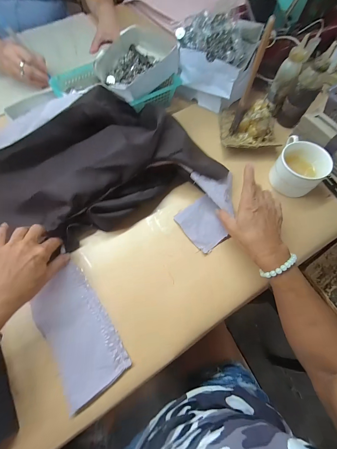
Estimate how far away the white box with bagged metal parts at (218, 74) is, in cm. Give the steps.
Opposite edges: (239, 19), (213, 112)
Real size parallel to the image plane: about 20.8 cm
Size in pixels = sqrt((239 - 213)^2 + (112 - 19)^2) = 97 px
Focal length: about 210 px
Depth = focal length * real size / size in pixels = 210 * 20.8 / 97 = 45.0 cm
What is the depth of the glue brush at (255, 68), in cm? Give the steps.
Opposite edges: (274, 16), (232, 135)
Real size parallel to the image plane: about 23.4 cm
Size in pixels = sqrt((274 - 232)^2 + (135 - 16)^2) = 126 px
Depth = focal length * real size / size in pixels = 210 * 23.4 / 126 = 39.0 cm
